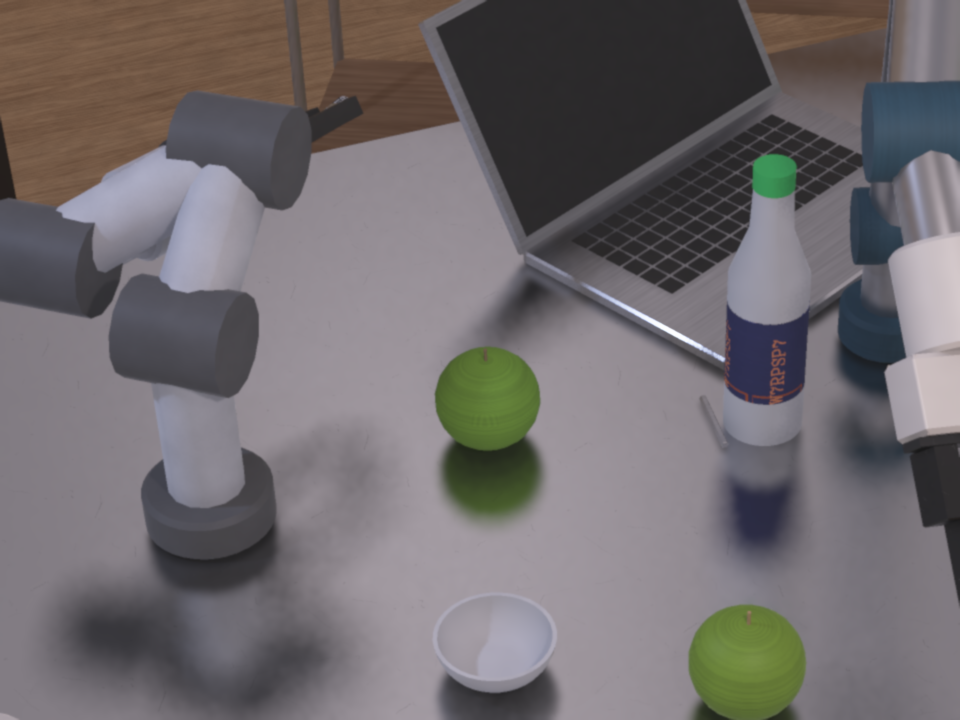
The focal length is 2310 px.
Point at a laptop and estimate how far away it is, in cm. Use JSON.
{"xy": [643, 149], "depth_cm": 200.7}
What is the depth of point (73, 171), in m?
3.575
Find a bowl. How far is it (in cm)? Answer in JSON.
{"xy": [495, 641], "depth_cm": 158.1}
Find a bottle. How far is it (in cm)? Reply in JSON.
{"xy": [767, 315], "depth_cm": 166.2}
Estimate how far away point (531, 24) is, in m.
1.941
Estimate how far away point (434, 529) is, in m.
1.678
